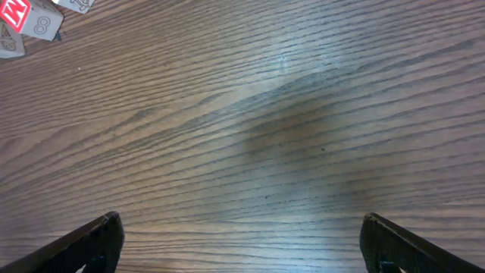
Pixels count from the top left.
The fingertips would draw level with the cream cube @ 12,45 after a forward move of 20 centimetres.
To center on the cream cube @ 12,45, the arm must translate left.
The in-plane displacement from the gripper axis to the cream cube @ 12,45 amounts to 24 centimetres left and 5 centimetres up.
